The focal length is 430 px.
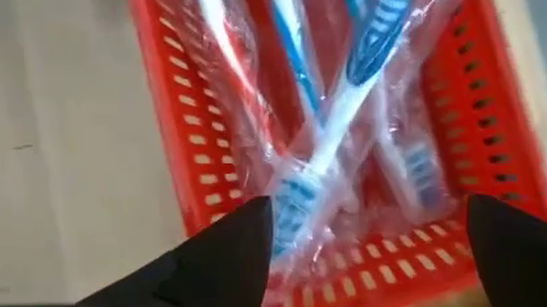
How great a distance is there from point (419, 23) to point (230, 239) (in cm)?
9.9

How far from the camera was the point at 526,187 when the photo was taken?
13.3cm

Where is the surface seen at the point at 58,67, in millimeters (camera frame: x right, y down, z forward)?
(-93, -38, 201)

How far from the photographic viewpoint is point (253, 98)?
5.76 inches

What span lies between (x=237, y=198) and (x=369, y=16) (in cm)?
7.5

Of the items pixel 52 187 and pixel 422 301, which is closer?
pixel 422 301

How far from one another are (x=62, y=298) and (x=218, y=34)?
131mm

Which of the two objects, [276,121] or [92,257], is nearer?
[276,121]

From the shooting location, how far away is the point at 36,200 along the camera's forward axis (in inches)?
7.77

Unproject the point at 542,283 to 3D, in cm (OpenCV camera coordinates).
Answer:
(4.7, 2.3, 6.9)

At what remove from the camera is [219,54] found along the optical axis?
5.65 inches

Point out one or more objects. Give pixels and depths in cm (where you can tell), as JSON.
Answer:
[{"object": "clear-wrapped blue-and-white toothbrushes", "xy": [342, 98]}, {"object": "red slotted plastic bin", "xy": [506, 150], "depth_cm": 13.5}]

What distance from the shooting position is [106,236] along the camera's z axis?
0.194 meters

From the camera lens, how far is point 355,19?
13.8 cm

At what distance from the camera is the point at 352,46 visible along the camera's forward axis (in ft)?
0.456

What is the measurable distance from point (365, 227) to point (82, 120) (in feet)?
0.428

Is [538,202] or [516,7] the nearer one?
[538,202]

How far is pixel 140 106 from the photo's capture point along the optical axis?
0.646 ft
